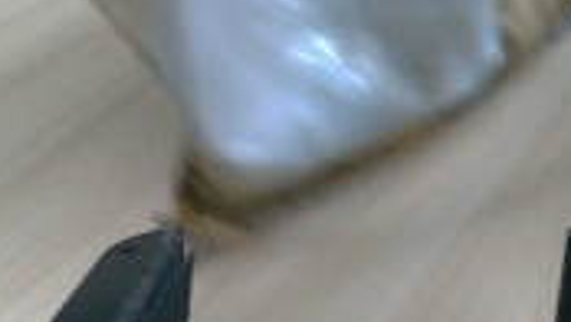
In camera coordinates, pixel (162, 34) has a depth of 14.1 centimeters.
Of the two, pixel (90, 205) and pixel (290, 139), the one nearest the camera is pixel (290, 139).
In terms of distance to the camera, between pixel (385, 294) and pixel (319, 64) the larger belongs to pixel (385, 294).
